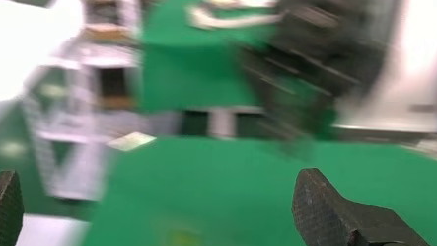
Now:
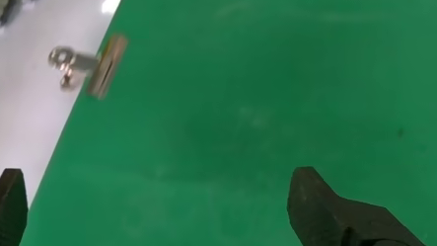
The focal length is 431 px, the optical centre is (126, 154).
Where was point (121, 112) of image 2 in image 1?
out of view
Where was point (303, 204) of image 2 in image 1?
on the gripper
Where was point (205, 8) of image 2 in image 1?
out of view
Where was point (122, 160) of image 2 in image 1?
out of view
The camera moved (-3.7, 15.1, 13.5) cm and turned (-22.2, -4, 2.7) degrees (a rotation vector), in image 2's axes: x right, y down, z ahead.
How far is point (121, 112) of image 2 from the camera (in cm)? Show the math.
Same point in image 1: out of view, so can't triangulate
Estimated depth ≈ 34.6 cm
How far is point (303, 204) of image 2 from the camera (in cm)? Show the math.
Same point in image 1: it moves with the camera, so can't triangulate
Estimated depth ≈ 14.4 cm
